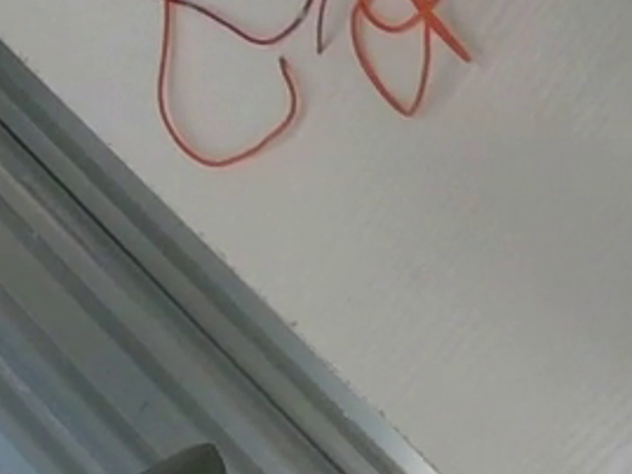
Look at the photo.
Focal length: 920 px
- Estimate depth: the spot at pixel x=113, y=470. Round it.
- Looks like 14 inches.
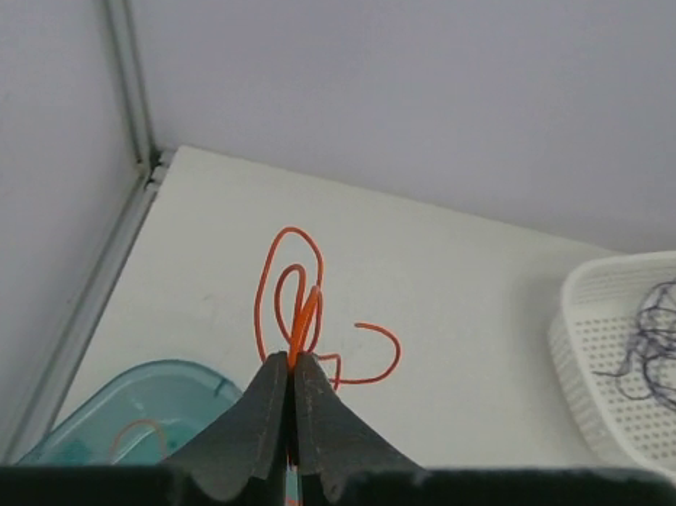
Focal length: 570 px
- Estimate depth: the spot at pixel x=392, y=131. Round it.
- Looks like 27 inches.
